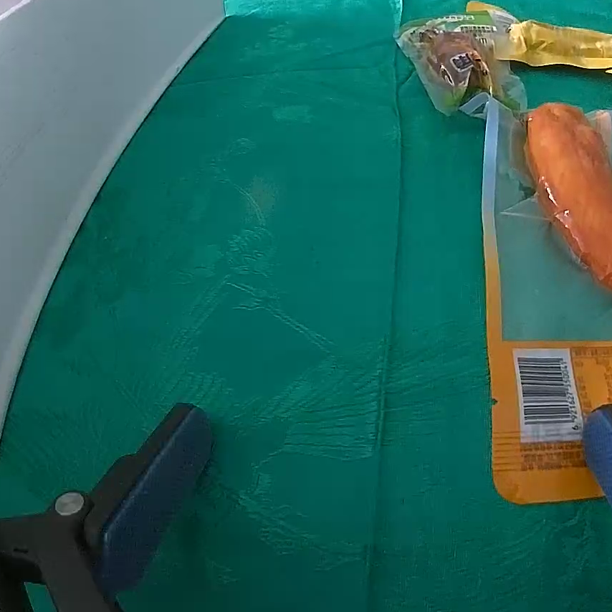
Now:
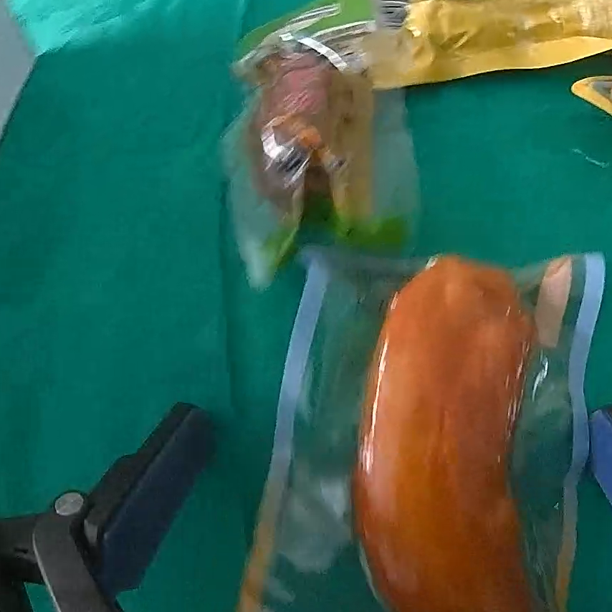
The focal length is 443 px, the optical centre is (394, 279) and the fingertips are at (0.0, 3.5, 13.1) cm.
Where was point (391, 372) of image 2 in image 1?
[543, 136]
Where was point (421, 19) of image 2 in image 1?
[520, 30]
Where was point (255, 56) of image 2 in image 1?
[418, 29]
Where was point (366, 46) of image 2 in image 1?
[492, 36]
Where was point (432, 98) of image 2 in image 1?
[525, 72]
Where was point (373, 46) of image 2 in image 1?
[495, 37]
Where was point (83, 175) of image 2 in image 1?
[284, 71]
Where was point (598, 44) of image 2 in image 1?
out of view
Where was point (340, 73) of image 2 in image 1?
[481, 44]
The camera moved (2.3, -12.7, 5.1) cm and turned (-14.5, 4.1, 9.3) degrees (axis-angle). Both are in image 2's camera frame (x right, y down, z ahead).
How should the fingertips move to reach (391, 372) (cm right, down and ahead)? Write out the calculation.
Same point in image 1: (543, 136)
Lens distortion: too large to triangulate
Estimated depth: about 8.9 cm
Right of the camera = (x - centre x) * depth / focal length = (391 - 394) * 8.9 / 443 = -0.1 cm
Down from the camera = (y - centre y) * depth / focal length = (372 - 279) * 8.9 / 443 = 1.9 cm
Offset = (right, down, depth) - fingertips = (-0.1, 1.9, 8.9) - (0.0, 3.5, 13.1) = (-0.1, -1.6, -4.2) cm
If I closed now, would that point be between the fingertips? no
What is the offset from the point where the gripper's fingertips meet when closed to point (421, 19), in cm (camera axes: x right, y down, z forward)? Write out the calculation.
Same point in image 1: (520, 30)
Lens distortion: too large to triangulate
Estimated depth: about 14.7 cm
Right of the camera: about 1.0 cm
Down from the camera: about -9.9 cm
Offset = (right, down, depth) - fingertips = (1.0, -9.9, 14.7) - (0.0, 3.5, 13.1) = (1.0, -13.4, 1.6) cm
If I closed now, would that point be between the fingertips? no
